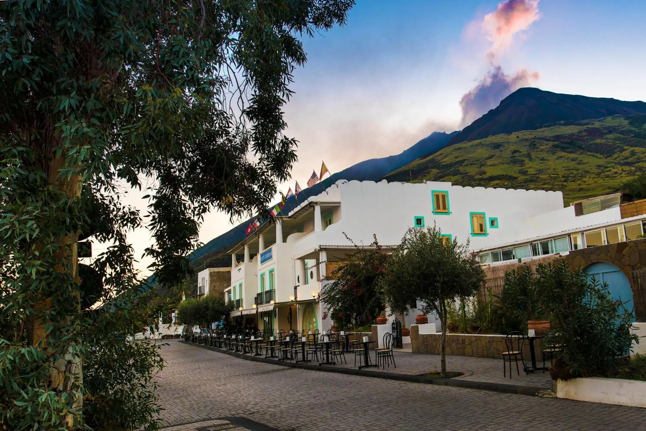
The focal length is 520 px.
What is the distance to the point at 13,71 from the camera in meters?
4.76

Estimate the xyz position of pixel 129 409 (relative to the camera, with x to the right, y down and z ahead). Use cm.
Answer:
(-252, 252, 677)

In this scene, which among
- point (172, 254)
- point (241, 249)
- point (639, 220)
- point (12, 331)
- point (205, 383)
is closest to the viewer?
point (12, 331)

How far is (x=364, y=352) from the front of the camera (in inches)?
626

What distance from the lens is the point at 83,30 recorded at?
4.90 metres

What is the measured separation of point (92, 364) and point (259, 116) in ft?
14.3

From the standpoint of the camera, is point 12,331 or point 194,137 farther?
point 194,137

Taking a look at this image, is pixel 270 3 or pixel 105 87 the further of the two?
pixel 270 3

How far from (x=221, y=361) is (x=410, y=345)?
8.90 meters

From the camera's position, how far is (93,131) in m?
4.64

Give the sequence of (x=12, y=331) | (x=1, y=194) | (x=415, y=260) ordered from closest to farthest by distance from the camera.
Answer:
1. (x=1, y=194)
2. (x=12, y=331)
3. (x=415, y=260)

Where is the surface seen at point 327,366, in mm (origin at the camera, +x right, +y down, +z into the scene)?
(155, 5059, 17469)

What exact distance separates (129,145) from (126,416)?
3.83m

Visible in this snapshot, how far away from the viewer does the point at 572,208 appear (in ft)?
105

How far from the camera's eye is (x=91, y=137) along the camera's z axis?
4.71m

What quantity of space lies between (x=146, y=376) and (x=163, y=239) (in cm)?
191

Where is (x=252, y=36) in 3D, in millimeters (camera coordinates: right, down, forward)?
(-905, -2308, 6695)

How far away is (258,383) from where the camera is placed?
14438 millimetres

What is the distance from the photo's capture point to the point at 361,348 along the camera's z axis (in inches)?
713

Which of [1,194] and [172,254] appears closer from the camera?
[1,194]

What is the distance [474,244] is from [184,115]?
104 feet

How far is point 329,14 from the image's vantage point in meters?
9.80

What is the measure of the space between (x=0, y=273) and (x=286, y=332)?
32.8 m
